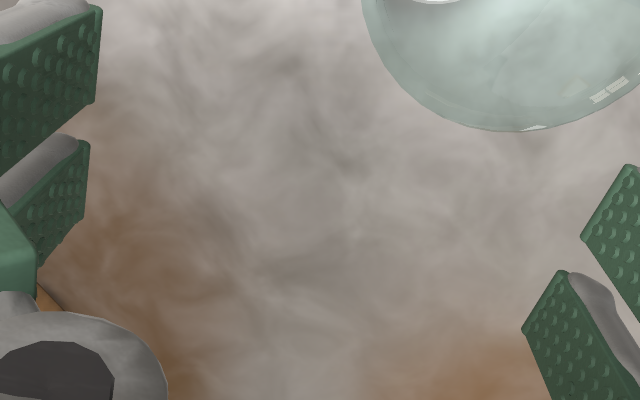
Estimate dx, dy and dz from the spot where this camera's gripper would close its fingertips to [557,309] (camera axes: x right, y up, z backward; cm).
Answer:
(5.0, -2.8, -0.3)

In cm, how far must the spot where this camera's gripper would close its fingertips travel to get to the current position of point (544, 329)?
5.9

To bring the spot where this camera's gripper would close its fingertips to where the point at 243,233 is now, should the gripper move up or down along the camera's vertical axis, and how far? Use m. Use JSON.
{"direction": "down", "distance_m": 0.025}

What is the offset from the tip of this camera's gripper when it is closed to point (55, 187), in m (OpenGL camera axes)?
(-0.057, 0.000, 0.018)

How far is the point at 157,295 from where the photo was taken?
413 millimetres

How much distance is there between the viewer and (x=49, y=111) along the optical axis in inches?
3.87

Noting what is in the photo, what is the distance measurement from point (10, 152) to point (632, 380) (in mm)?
118

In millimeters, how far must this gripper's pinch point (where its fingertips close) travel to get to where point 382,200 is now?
238

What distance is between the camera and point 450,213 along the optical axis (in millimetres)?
367

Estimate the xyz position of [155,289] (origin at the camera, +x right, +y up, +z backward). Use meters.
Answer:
(-0.119, -0.065, -0.410)

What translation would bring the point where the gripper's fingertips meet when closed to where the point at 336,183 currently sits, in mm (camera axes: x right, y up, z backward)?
(6, 8, -231)

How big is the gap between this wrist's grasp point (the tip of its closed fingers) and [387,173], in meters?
0.229

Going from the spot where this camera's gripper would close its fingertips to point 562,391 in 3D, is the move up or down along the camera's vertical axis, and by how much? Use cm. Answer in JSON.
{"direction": "down", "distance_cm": 4.4}

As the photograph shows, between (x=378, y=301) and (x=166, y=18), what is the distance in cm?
23.3

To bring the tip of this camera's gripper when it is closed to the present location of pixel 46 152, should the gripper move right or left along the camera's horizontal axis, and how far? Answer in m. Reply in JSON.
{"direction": "left", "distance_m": 0.060}

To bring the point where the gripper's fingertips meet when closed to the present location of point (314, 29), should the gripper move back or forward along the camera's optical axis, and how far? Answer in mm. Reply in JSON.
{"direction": "forward", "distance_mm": 184}

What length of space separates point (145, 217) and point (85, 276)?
2.87 inches

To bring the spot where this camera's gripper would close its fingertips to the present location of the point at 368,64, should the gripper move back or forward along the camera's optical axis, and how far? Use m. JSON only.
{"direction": "forward", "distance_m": 0.192}

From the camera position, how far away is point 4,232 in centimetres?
5.0

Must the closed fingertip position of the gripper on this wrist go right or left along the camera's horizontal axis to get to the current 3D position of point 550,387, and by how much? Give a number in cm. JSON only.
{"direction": "right", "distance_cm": 4.7}
